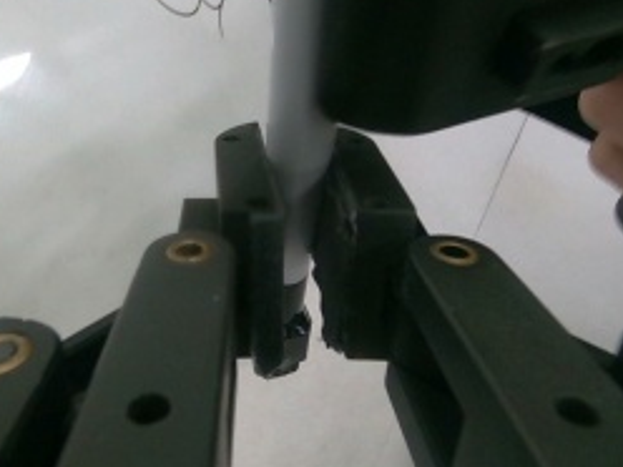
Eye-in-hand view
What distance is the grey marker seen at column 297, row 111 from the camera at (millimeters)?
~88 millimeters.

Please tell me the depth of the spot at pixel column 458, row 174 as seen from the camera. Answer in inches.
~14.6 inches.

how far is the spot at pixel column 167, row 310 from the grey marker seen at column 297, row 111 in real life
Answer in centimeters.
~4.0 centimeters.

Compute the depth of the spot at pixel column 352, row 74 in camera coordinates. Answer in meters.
~0.082 meters.

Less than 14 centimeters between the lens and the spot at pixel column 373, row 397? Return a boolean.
False

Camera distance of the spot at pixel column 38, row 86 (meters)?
~0.174 meters.

